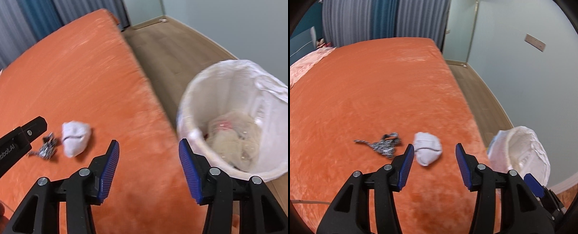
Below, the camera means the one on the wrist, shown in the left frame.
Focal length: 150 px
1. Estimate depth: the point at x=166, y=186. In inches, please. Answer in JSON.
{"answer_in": 7.9}
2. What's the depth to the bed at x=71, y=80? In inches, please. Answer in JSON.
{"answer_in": 16.8}
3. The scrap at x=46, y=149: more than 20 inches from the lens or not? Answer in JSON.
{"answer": false}
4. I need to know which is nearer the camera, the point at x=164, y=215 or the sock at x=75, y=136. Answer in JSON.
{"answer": "point at x=164, y=215"}
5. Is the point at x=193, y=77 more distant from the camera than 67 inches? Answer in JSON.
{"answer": false}
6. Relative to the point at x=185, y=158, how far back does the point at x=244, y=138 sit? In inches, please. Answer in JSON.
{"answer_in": 9.2}
